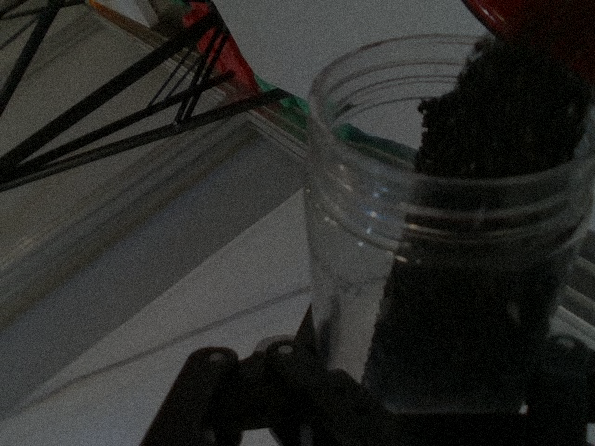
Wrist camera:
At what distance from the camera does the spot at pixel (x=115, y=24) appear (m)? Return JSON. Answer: {"answer_m": 2.009}
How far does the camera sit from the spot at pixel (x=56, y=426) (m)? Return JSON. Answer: {"answer_m": 0.751}
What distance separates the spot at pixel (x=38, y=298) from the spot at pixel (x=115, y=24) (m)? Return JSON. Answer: {"answer_m": 1.317}
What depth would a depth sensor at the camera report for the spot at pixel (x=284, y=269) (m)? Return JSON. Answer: {"answer_m": 0.764}
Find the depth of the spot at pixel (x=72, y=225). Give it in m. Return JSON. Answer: {"answer_m": 1.011}
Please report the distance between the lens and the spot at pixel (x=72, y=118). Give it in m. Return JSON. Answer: {"answer_m": 0.803}
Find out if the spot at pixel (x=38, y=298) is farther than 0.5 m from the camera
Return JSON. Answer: {"answer": true}
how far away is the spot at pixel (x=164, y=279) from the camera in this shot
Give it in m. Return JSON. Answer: {"answer_m": 0.876}
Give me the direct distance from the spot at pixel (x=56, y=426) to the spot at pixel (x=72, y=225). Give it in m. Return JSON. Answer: {"answer_m": 0.381}
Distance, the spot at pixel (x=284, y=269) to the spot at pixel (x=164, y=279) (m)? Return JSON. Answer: {"answer_m": 0.221}
